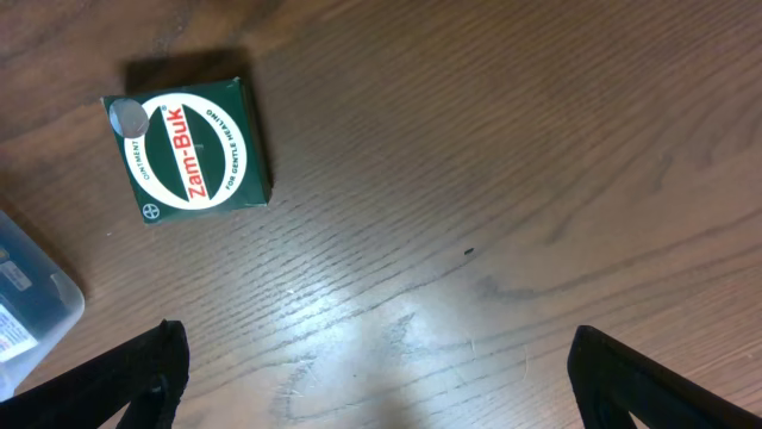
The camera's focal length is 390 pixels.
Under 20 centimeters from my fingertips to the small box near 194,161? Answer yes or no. Yes
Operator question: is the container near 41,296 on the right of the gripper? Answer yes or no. No
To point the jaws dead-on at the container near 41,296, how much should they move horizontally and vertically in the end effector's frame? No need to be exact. Move the gripper 18 centimeters to the left and 5 centimeters down.
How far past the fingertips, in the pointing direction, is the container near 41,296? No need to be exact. Still 9 centimeters.
